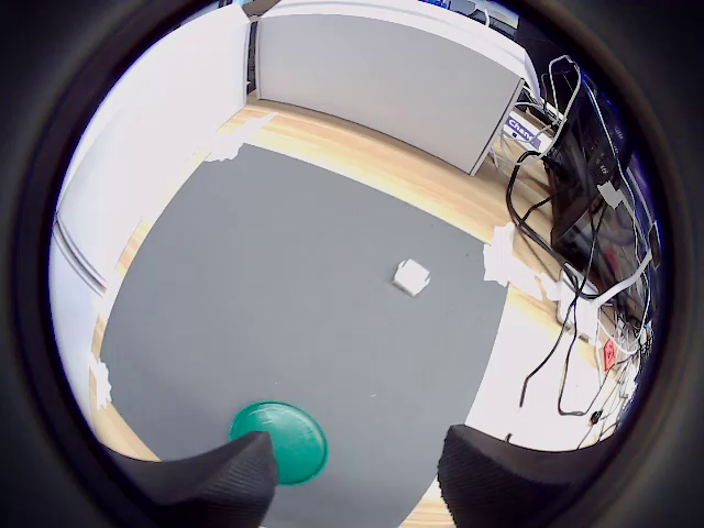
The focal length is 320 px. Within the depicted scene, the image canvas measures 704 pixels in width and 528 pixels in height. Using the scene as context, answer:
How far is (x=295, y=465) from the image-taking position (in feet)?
0.67

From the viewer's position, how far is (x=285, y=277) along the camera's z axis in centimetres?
27.5

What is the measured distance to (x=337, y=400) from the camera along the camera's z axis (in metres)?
0.24

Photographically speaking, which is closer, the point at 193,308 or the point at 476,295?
the point at 193,308

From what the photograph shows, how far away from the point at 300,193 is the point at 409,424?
0.821ft

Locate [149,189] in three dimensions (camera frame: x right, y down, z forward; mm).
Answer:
(-255, -103, 274)

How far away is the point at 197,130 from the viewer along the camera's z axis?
31.0cm

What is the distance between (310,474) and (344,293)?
17.3 cm

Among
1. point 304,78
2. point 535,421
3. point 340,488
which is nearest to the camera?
point 340,488

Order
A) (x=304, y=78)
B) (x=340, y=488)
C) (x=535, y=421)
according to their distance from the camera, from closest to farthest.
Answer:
(x=340, y=488)
(x=535, y=421)
(x=304, y=78)

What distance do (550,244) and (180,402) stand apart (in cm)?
46.9

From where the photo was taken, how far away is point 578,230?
276 millimetres

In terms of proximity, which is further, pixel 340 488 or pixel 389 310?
pixel 389 310

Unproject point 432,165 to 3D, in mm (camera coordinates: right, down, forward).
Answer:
(96, -133, 355)

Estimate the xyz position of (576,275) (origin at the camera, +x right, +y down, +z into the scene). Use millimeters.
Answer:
(299, 4, 301)

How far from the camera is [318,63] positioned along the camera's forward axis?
28.7 centimetres

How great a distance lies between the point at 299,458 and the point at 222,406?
0.08m

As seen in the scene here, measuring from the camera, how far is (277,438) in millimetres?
213

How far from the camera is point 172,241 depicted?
0.28 metres

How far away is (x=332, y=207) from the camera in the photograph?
0.31 meters

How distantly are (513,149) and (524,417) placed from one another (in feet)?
1.34

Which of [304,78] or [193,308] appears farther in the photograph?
[304,78]

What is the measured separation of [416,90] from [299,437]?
1.189ft
